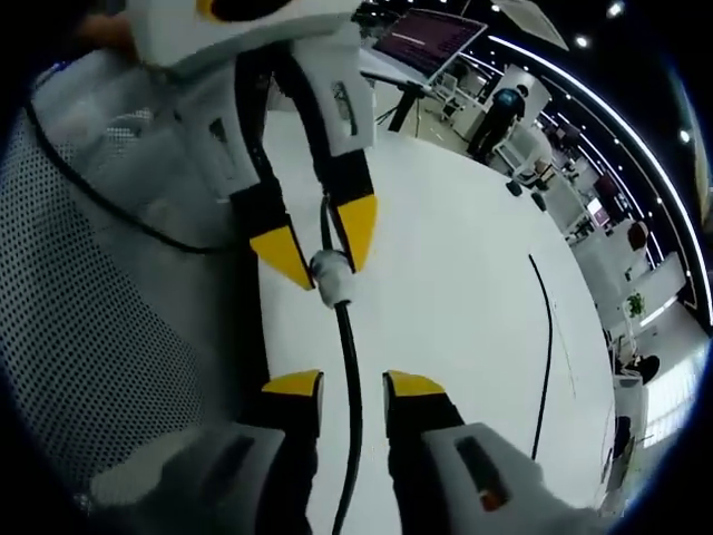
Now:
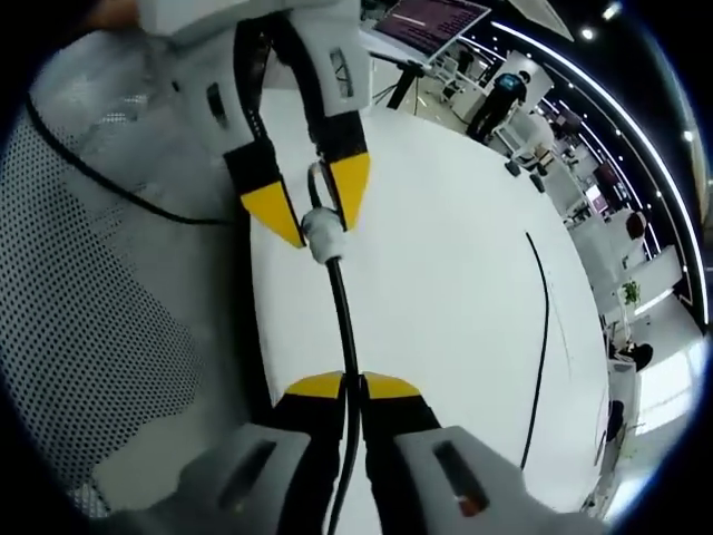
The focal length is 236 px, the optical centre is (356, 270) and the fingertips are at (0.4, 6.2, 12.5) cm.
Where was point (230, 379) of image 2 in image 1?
[234, 398]
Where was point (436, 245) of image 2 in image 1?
[439, 272]
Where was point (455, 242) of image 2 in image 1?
[457, 268]
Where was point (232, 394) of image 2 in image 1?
[236, 411]
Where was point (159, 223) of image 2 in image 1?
[165, 249]
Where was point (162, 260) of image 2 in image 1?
[167, 284]
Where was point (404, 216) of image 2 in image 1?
[409, 245]
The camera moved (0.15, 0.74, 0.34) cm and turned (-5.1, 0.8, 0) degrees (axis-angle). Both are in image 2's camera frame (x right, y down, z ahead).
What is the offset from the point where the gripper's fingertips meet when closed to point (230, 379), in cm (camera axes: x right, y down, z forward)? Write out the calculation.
Same point in image 1: (234, 398)
Lens distortion: too large to triangulate
Depth ≈ 15.5 cm
Right of the camera ≈ -10.2 cm
Down from the camera ≈ 8.8 cm
From the fingertips = (right, down, depth) - fingertips = (-10.2, 8.8, 15.5) - (0.4, 6.2, 12.5) = (-10.6, 2.6, 3.0) cm
Between the fingers? no
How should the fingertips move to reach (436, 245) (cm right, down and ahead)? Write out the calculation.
Same point in image 1: (439, 272)
Lens distortion: small
Corrected for the turn = (439, 272) rotated by (5.1, -0.8, 0) degrees = (436, 251)
Disparity in y = 251 - 245 = 6 px, too small to triangulate
Depth ≈ 30.0 cm
Right of the camera ≈ 10.5 cm
Down from the camera ≈ -3.3 cm
From the fingertips = (right, down, depth) - fingertips = (10.5, -3.3, 30.0) - (0.4, 6.2, 12.5) = (10.1, -9.5, 17.5) cm
Between the fingers? no
